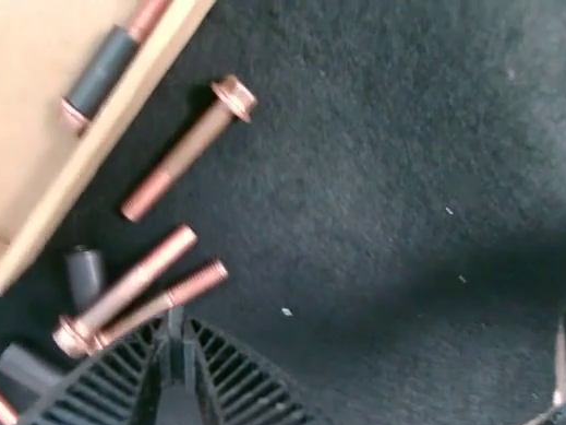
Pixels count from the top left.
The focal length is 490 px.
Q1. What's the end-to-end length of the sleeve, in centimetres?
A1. 2.6

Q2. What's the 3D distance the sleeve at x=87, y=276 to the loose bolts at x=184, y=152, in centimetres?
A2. 7.0

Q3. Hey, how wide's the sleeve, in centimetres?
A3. 1.6

